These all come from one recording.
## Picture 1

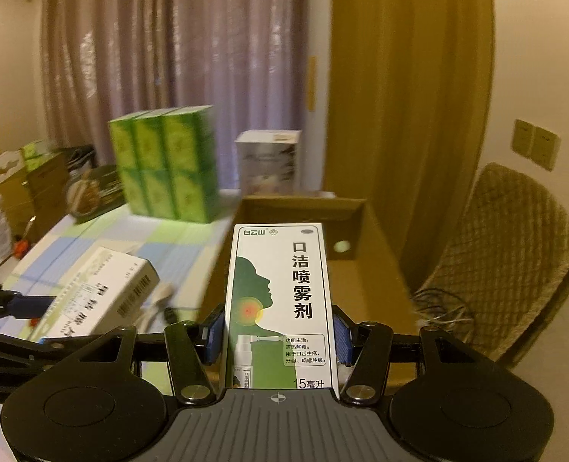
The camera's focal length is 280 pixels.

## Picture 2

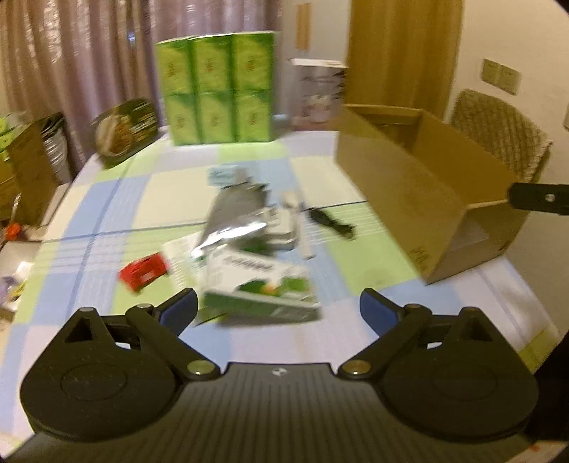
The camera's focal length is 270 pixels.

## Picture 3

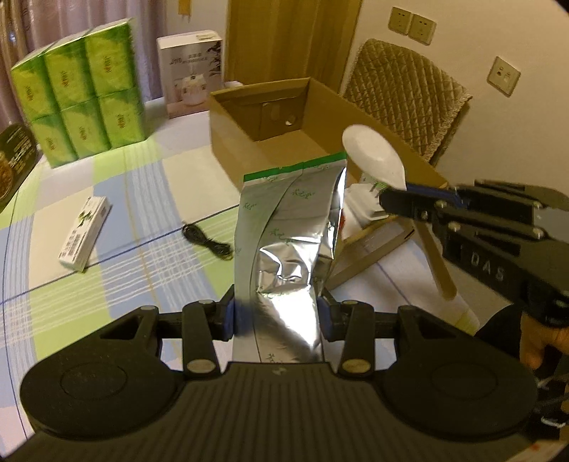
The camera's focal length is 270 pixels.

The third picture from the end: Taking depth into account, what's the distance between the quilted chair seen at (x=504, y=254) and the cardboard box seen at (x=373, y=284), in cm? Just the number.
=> 42.6
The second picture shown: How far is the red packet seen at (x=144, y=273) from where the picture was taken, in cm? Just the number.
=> 29.7
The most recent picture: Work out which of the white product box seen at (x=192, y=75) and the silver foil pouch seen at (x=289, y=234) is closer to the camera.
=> silver foil pouch
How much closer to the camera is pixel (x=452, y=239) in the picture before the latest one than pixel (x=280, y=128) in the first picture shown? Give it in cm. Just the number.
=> 121.7
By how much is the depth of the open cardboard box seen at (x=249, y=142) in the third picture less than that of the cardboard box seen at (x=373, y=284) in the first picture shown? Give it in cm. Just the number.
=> 8.8
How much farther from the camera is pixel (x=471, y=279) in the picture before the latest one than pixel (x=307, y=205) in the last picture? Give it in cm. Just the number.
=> 17.8
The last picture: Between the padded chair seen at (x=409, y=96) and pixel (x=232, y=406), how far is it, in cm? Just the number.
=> 86.9
